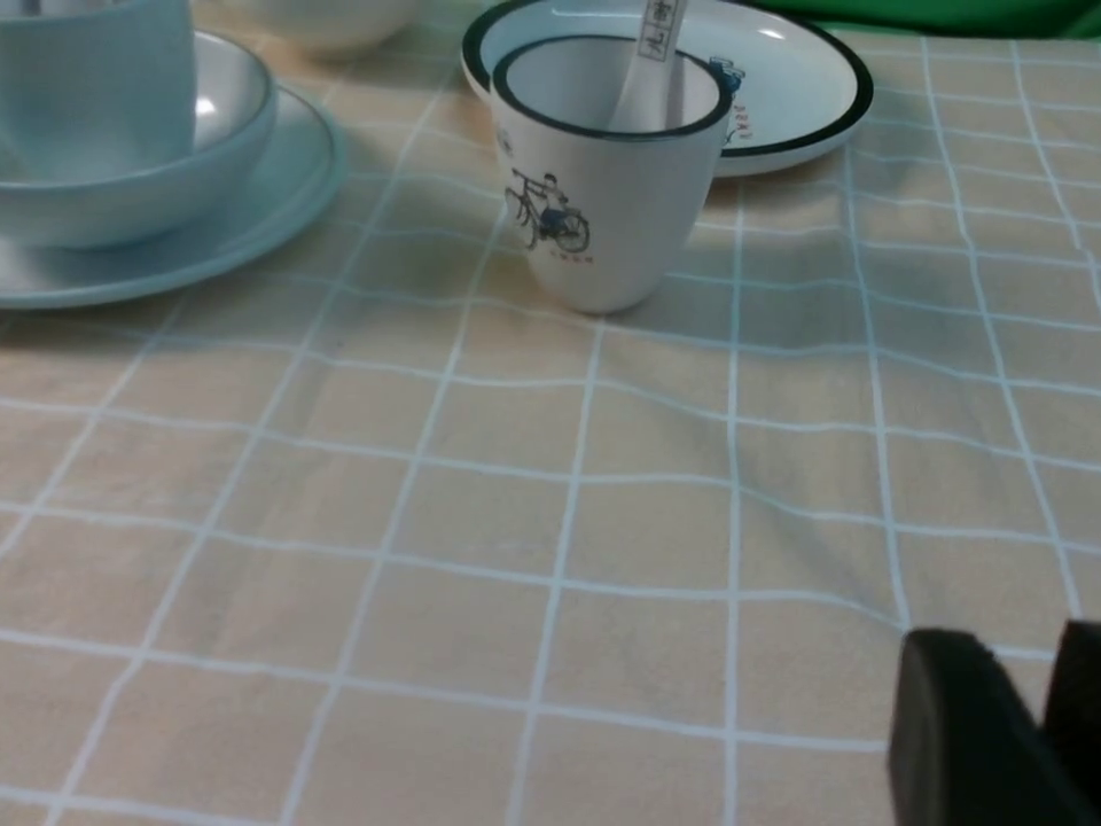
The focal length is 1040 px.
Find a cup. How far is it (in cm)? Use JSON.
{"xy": [609, 185], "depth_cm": 32.1}
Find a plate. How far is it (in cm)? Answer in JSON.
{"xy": [797, 78], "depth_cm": 51.2}
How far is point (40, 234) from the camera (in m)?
0.323
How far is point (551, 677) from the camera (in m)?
0.258
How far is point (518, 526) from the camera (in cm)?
29.5
